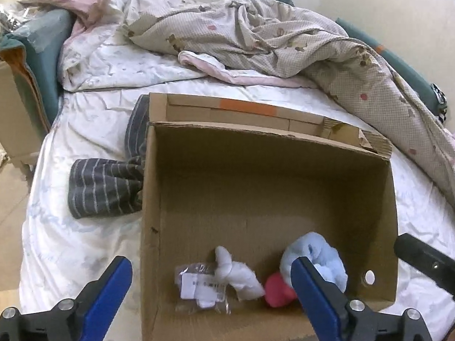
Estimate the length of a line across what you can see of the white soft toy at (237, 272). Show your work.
Physical span ≈ 2.8 cm
Endpoints: (228, 283), (246, 264)
Span in pixels = √((246 − 228)² + (283 − 264)²) = 26 px
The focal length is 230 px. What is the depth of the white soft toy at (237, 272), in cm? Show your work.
Depth = focal length × physical span ÷ span in pixels = 230 × 2.8 ÷ 26 = 24.8 cm
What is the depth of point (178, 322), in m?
0.203
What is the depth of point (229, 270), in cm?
22.7
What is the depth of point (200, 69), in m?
0.544
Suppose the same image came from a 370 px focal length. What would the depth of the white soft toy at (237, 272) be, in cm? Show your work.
Depth = focal length × physical span ÷ span in pixels = 370 × 2.8 ÷ 26 = 39.8 cm
